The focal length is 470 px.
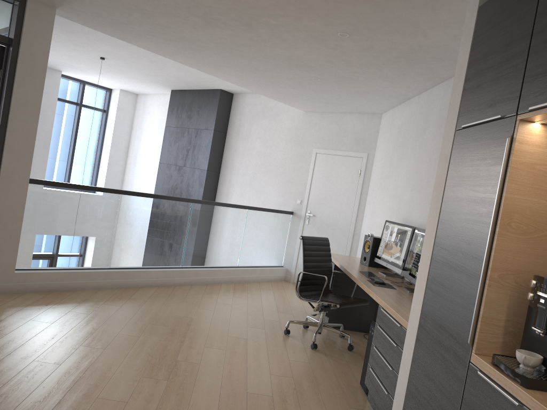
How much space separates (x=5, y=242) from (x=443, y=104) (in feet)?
14.1

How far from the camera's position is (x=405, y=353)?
2.79m

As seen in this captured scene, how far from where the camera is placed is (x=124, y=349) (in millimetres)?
3611

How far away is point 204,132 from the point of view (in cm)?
867

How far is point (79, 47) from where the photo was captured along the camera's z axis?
7169mm

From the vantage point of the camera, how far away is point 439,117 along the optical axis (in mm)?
4502

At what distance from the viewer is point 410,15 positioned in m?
3.15

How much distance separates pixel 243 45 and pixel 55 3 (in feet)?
5.63

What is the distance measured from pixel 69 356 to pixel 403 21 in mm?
3291

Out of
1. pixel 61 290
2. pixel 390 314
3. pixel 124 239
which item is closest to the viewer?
pixel 390 314

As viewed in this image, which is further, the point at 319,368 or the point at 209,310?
the point at 209,310

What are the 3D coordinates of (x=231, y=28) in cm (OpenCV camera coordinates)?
(-36, -152, 407)

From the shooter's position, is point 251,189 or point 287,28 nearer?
point 287,28

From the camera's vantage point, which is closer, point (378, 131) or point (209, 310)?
point (209, 310)

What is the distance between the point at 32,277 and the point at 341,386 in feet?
10.2

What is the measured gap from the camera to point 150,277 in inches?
222

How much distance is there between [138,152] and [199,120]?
251 centimetres

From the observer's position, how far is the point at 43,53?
437cm

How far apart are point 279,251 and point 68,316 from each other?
384 centimetres

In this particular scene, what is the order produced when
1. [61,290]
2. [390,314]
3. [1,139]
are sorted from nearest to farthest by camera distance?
[390,314], [1,139], [61,290]

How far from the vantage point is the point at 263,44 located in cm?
436

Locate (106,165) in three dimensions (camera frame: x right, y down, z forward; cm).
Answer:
(-376, -88, 1063)

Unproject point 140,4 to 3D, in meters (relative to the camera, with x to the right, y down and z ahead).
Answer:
(-1.09, -1.64, 3.87)
